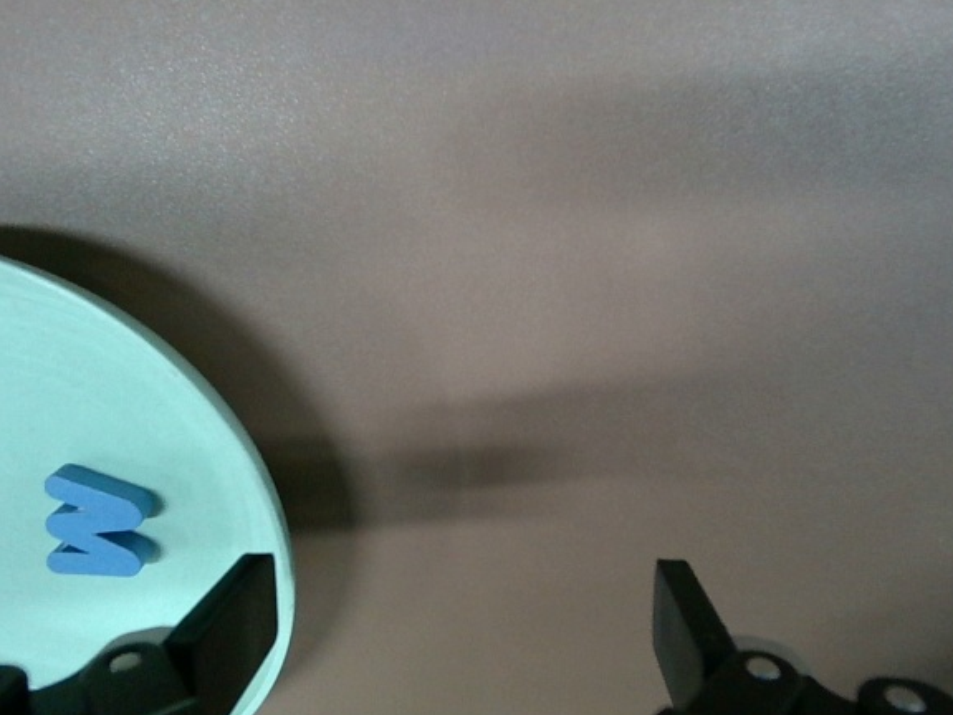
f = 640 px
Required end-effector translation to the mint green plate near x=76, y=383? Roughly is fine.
left 12 centimeters, then up 5 centimeters, then forward 4 centimeters
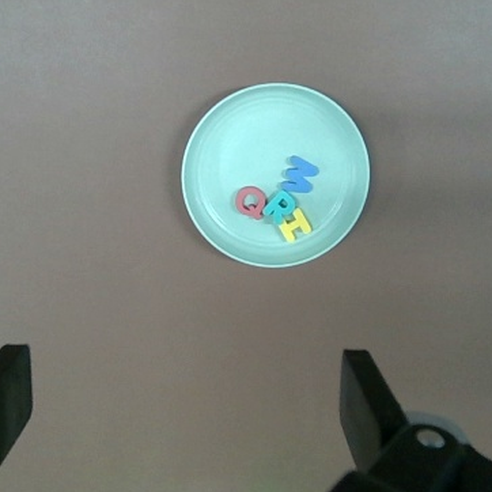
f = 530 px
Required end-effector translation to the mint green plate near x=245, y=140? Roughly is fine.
right 4 centimeters, then up 7 centimeters, then forward 42 centimeters
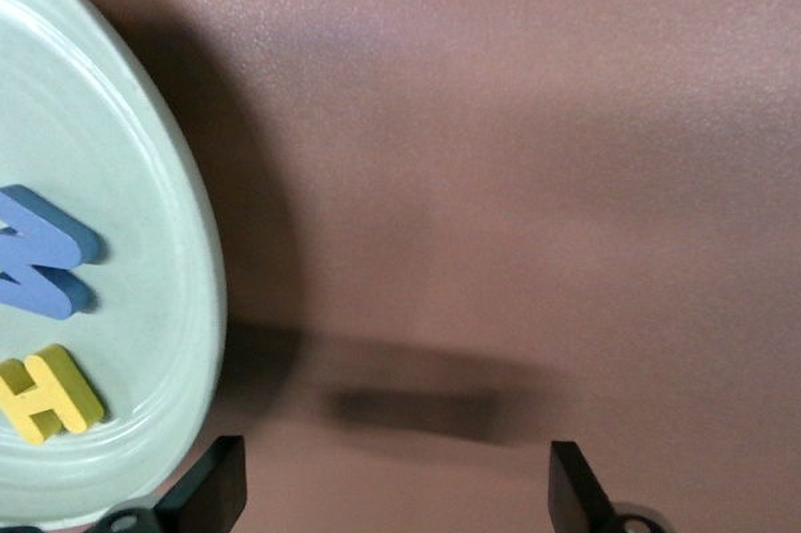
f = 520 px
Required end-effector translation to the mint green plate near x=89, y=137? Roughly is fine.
left 9 centimeters, then up 10 centimeters, then back 1 centimeter
